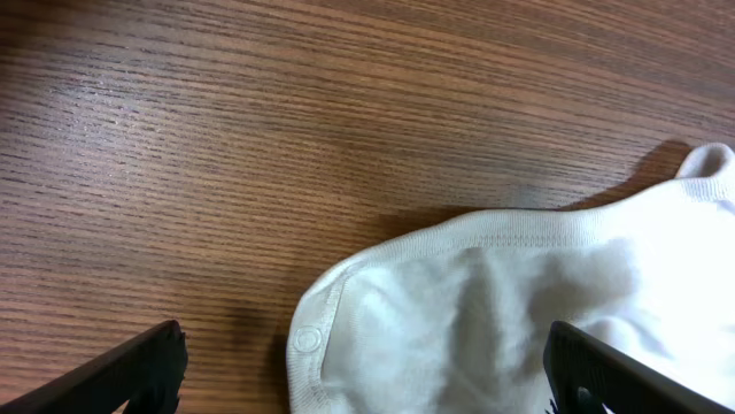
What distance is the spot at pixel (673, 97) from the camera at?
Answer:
around 149 mm
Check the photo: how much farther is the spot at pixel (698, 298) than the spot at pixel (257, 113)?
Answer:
around 47 mm
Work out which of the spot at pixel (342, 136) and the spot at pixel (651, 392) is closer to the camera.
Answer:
the spot at pixel (651, 392)
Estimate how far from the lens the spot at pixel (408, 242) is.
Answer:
around 127 mm
